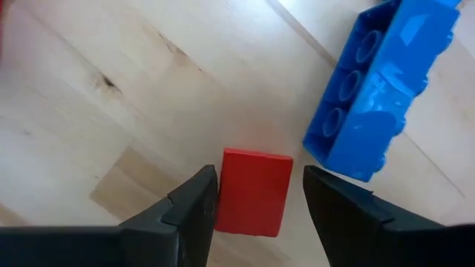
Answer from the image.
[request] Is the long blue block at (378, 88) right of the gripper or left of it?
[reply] Right.
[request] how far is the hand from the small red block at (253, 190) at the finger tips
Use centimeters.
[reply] 0.9 cm.
